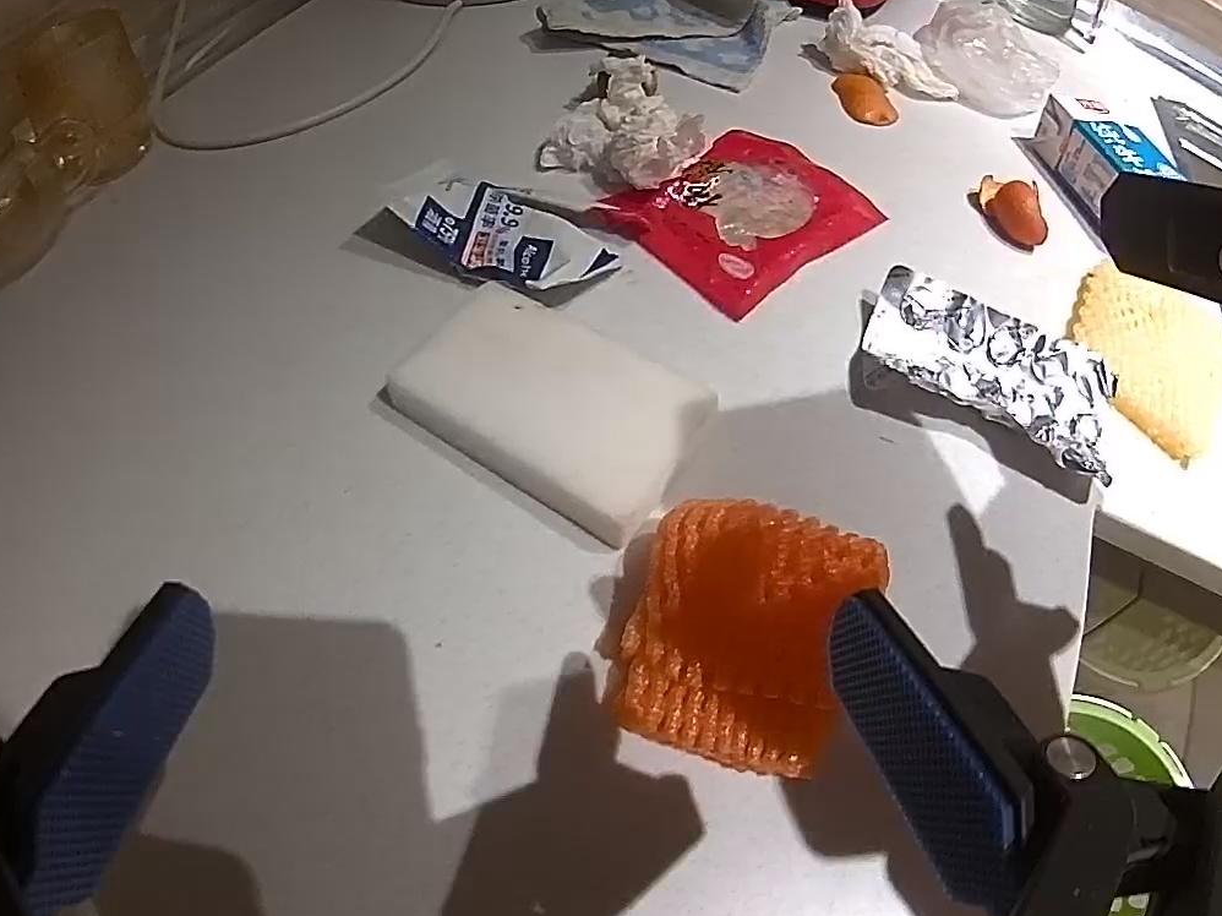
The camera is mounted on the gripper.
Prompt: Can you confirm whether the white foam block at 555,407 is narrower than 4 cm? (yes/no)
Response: No.

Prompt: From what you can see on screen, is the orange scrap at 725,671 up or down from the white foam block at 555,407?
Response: Down.

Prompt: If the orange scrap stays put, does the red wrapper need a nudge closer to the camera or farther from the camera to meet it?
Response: Closer.

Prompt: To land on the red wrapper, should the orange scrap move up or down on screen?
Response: Up.

